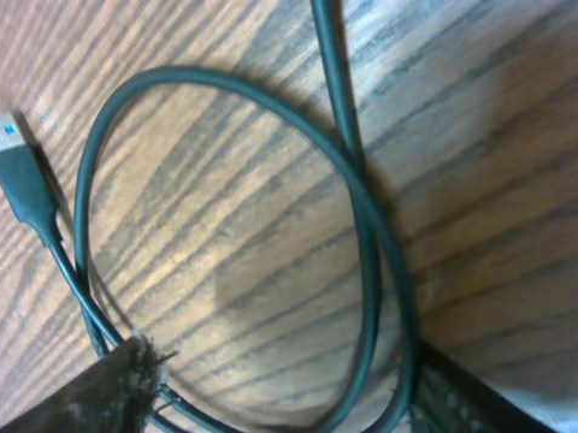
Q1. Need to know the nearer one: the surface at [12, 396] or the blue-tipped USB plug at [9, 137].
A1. The blue-tipped USB plug at [9, 137] is the nearer one.

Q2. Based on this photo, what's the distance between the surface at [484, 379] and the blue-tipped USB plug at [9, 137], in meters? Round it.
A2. They're about 0.17m apart.

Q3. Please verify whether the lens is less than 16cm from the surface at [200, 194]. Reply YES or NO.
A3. YES

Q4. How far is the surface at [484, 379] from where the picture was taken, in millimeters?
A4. Approximately 93mm.

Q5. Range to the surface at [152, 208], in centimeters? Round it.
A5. Looks like 13cm.

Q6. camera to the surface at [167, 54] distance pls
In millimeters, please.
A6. 105mm or so.

